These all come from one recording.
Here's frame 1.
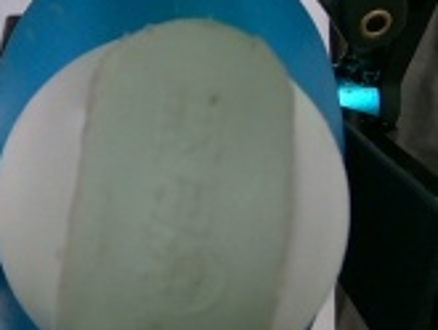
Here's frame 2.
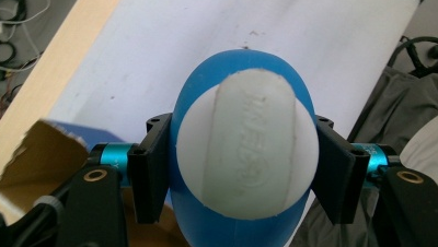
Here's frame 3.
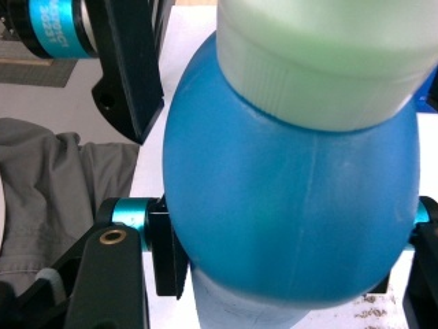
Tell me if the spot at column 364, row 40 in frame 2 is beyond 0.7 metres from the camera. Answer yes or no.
No
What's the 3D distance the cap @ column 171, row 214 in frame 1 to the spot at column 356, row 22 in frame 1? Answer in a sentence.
As the crow flies, the cap @ column 171, row 214 in frame 1 to the spot at column 356, row 22 in frame 1 is 0.067 metres.
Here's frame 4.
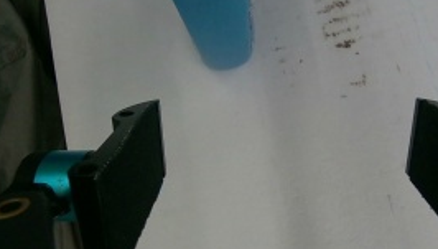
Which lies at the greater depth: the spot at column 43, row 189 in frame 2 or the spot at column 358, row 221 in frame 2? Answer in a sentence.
For the spot at column 43, row 189 in frame 2 versus the spot at column 358, row 221 in frame 2, the deeper object is the spot at column 358, row 221 in frame 2.
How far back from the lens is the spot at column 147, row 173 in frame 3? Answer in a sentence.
Seen from the camera, the spot at column 147, row 173 in frame 3 lies at a depth of 0.341 metres.
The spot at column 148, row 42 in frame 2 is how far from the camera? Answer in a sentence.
The distance between the lens and the spot at column 148, row 42 in frame 2 is 0.456 metres.
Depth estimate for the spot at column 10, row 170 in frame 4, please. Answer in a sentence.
Seen from the camera, the spot at column 10, row 170 in frame 4 lies at a depth of 0.322 metres.
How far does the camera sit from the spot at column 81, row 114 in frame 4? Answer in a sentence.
In camera coordinates, the spot at column 81, row 114 in frame 4 has a depth of 0.299 metres.
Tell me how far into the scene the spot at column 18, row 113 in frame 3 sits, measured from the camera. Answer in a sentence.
The estimated depth of the spot at column 18, row 113 in frame 3 from the camera is 1.226 metres.
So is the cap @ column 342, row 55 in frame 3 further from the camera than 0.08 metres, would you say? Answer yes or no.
No
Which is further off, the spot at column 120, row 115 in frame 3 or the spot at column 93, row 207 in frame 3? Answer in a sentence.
Checking the spot at column 120, row 115 in frame 3 against the spot at column 93, row 207 in frame 3, the farther from the camera turns out to be the spot at column 93, row 207 in frame 3.
